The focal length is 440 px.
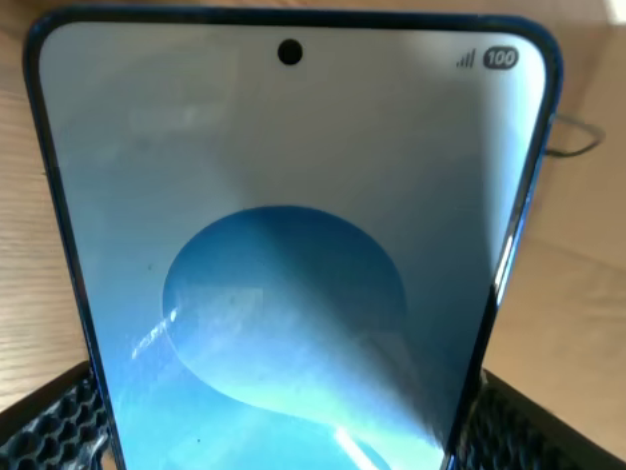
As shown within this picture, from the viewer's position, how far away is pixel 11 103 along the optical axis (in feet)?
0.563

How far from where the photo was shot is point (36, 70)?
61mm

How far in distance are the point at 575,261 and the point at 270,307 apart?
0.892m

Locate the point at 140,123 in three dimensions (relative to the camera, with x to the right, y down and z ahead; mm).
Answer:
(-26, -17, 64)

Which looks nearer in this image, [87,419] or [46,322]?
[87,419]

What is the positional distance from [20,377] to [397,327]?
22.2 centimetres

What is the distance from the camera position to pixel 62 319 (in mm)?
221

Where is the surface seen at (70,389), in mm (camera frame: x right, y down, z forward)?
(-45, 29, 77)

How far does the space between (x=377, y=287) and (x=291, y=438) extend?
0.040 m

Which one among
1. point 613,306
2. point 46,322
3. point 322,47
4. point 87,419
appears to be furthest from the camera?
point 613,306

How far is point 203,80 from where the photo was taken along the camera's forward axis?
0.062 m

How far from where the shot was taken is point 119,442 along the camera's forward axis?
0.090m

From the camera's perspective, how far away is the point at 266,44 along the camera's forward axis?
0.060 m

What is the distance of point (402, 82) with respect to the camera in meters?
0.063

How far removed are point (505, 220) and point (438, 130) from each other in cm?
1.9

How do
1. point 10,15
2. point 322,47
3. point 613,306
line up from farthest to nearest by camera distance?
point 613,306 → point 10,15 → point 322,47

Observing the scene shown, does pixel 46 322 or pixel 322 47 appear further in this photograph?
pixel 46 322

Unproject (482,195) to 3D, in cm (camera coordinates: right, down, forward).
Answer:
(2.7, -0.6, 7.0)

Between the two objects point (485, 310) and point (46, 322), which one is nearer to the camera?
point (485, 310)

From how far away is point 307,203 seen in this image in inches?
2.78

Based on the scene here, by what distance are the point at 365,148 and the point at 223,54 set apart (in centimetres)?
2.5

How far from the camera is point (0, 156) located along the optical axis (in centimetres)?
17.5
